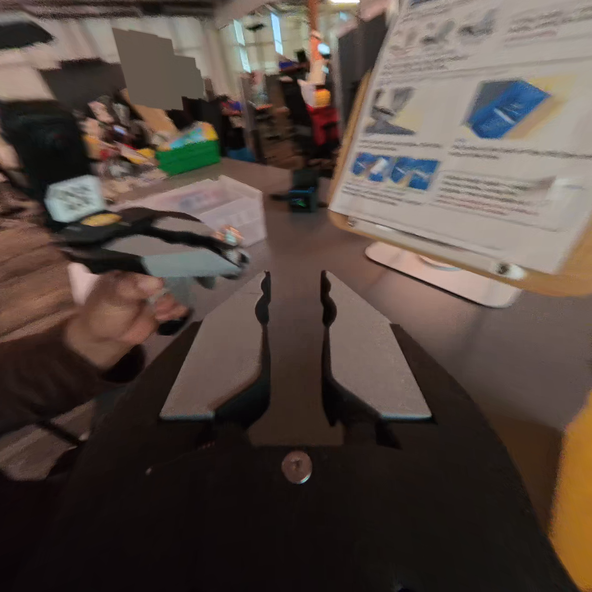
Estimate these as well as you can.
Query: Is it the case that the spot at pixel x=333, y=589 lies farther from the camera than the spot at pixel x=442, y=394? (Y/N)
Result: N
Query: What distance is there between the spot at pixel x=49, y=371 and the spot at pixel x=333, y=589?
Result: 34.5 centimeters
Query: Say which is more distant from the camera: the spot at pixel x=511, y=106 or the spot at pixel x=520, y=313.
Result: the spot at pixel x=520, y=313
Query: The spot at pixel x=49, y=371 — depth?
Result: 25.8 centimeters
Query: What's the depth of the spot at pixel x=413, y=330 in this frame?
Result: 32.3 centimeters
